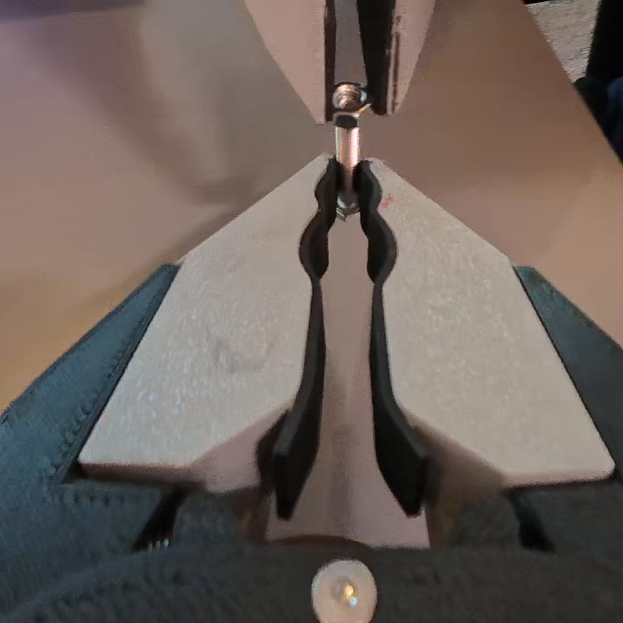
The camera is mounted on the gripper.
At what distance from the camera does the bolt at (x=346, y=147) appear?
~12.0 centimetres
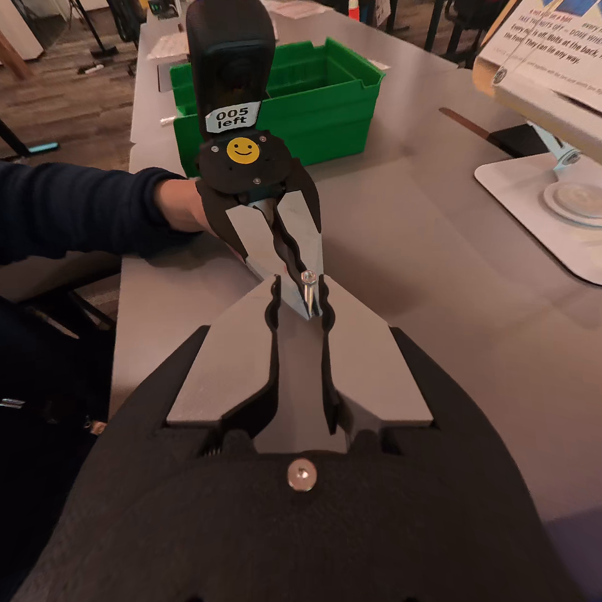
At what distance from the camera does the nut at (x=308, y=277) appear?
~17.3 centimetres
